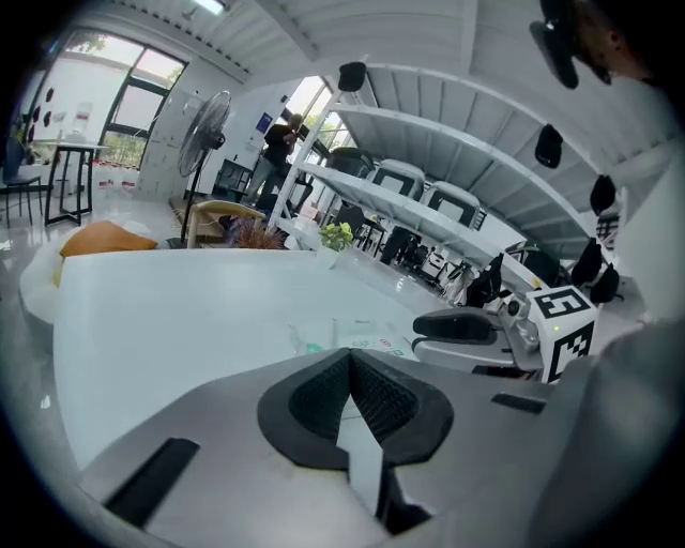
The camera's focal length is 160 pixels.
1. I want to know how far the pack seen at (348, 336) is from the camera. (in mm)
202mm.
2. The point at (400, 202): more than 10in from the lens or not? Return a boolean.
True
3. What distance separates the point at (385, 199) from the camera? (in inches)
26in.
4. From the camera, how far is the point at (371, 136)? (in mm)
910mm.
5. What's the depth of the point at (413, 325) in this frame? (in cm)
19cm.
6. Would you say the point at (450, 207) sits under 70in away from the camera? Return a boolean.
True
